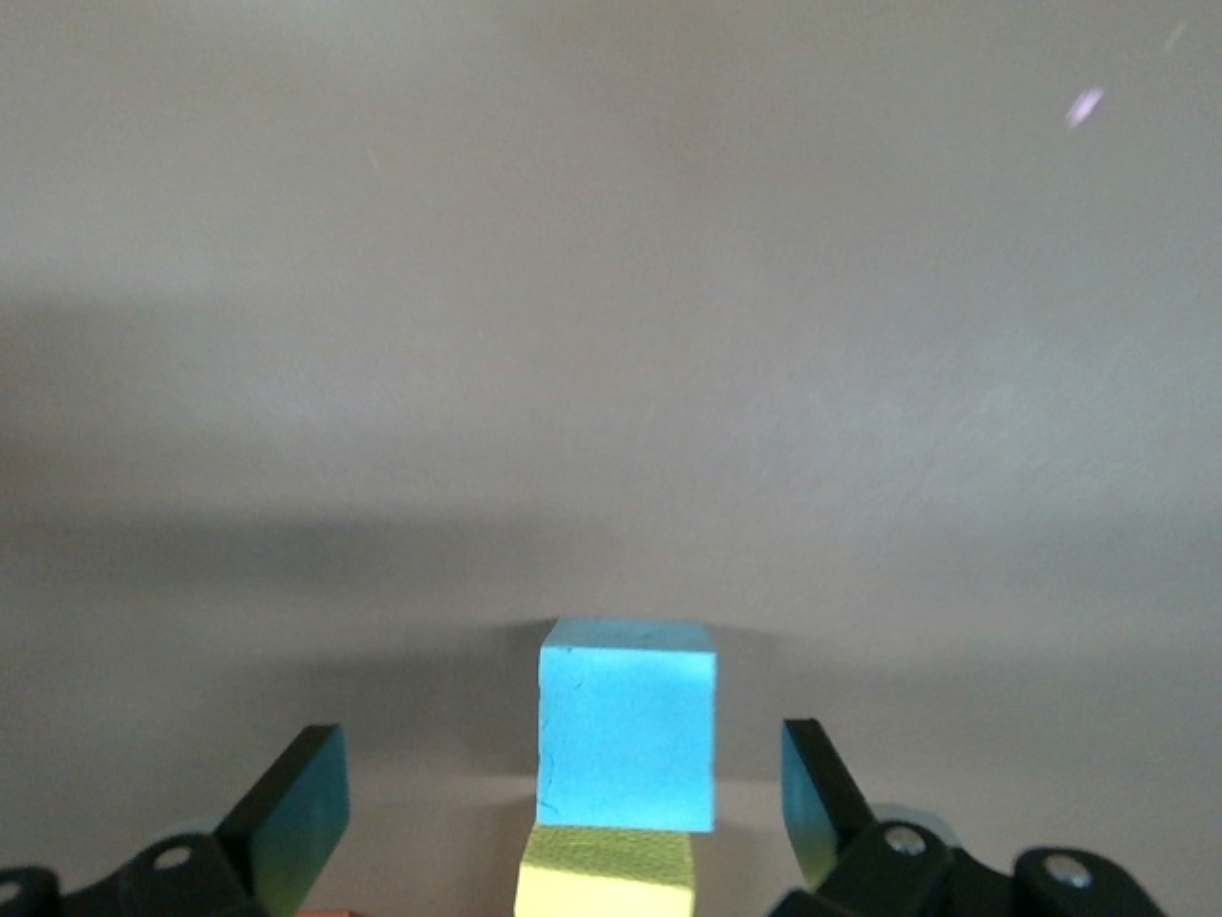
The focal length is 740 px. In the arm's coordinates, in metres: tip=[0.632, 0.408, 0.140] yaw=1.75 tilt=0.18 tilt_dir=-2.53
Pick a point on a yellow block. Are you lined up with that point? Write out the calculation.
Yellow block: pixel (579, 870)
Where the gripper would land: (598, 655)
Gap right in the image ≈ -0.009 m
Gap up in the image ≈ -0.076 m
Image right, in the arm's axes = (cos(yaw), sin(yaw)) = (cos(1.75), sin(1.75)) = (-0.178, 0.984)
Image up, in the arm's axes = (-sin(yaw), cos(yaw)) = (-0.984, -0.178)
Move = gap right × image right + gap up × image up = -0.009 × (-0.178, 0.984) + (-0.076) × (-0.984, -0.178) = (0.076, 0.005) m
New position = tip + move = (0.632, 0.408) + (0.076, 0.005) = (0.708, 0.413) m
Distance to move = √(0.076² + 0.005²) = 0.076 m
Lined up (within 0.02 m)? 0.076 ≥ 0.02, so no
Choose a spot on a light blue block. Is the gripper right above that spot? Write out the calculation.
Light blue block: pixel (625, 686)
Where the gripper would land: (598, 655)
Gap right in the image ≈ 0.008 m
Gap up in the image ≈ -0.010 m
Image right, in the arm's axes = (cos(yaw), sin(yaw)) = (cos(1.75), sin(1.75)) = (-0.178, 0.984)
Image up, in the arm's axes = (-sin(yaw), cos(yaw)) = (-0.984, -0.178)
Move = gap right × image right + gap up × image up = 0.008 × (-0.178, 0.984) + (-0.010) × (-0.984, -0.178) = (0.008, 0.010) m
New position = tip + move = (0.632, 0.408) + (0.008, 0.010) = (0.640, 0.418) m
Distance to move = √(0.008² + 0.010²) = 0.013 m
Lined up (within 0.02 m)? 0.013 < 0.02, so yes
